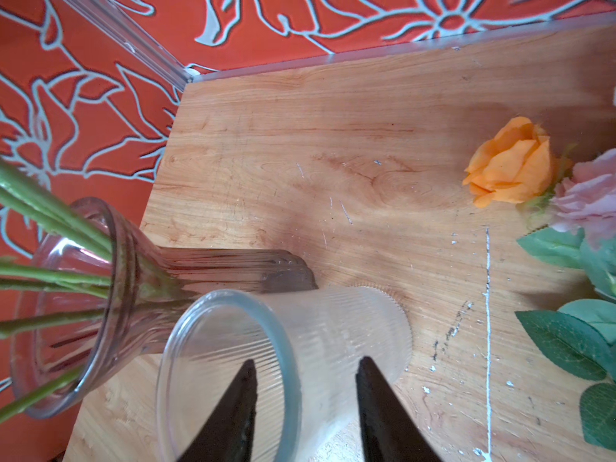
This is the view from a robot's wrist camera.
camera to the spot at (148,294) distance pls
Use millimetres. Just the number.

132

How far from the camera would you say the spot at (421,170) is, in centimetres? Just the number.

27.0

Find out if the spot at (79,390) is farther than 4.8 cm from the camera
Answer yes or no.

yes

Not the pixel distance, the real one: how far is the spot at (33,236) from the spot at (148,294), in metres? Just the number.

0.449

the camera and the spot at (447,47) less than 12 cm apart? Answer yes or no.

no

